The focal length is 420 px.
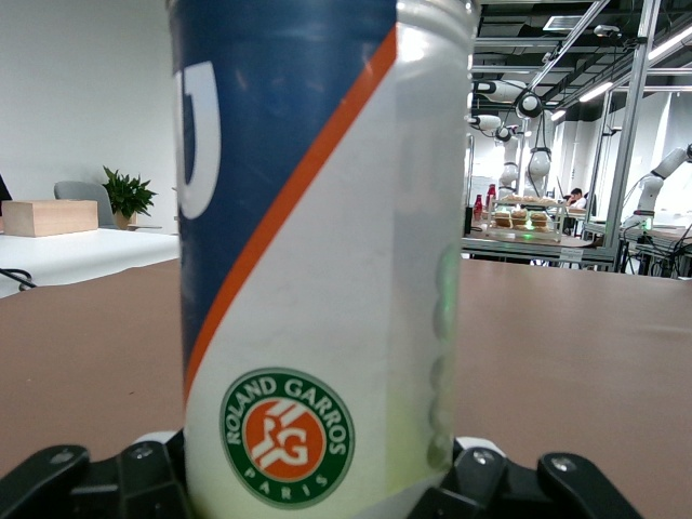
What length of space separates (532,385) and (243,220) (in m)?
0.381

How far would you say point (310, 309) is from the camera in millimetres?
83

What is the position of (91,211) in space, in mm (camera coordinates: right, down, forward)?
(-819, -168, 1320)

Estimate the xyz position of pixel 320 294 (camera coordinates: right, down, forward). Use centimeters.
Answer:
(-0.6, 0.6, 8.3)

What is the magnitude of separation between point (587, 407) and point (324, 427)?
13.79 inches

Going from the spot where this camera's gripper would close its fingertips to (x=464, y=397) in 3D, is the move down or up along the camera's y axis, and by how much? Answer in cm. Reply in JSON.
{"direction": "down", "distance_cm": 5.2}

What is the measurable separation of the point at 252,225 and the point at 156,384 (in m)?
0.322

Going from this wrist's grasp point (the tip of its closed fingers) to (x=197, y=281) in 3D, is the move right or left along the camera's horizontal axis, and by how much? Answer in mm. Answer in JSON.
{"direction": "left", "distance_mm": 22}

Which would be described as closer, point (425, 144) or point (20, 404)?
point (425, 144)

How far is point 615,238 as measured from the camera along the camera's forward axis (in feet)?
5.314

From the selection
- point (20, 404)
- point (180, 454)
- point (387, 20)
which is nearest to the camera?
point (387, 20)

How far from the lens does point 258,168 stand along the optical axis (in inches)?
3.13

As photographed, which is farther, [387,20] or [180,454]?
[180,454]

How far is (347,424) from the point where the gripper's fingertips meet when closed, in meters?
0.083

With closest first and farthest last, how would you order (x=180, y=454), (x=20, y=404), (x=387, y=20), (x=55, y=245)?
(x=387, y=20) < (x=180, y=454) < (x=20, y=404) < (x=55, y=245)

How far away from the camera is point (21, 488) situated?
9.0cm

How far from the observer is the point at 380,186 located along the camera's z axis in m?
0.081

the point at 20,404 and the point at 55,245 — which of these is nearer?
the point at 20,404

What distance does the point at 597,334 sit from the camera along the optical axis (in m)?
0.550

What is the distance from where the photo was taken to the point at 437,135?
0.085 m

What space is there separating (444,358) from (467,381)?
0.319 metres

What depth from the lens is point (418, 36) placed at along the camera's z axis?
0.079m

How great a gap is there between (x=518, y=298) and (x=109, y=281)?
0.683m

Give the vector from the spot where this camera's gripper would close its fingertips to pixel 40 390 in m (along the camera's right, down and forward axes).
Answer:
(-0.234, 0.038, 0.164)

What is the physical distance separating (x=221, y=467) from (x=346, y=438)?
0.029 meters

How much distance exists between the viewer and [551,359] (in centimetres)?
45.5

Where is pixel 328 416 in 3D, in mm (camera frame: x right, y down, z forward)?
(-4, 31, 86)
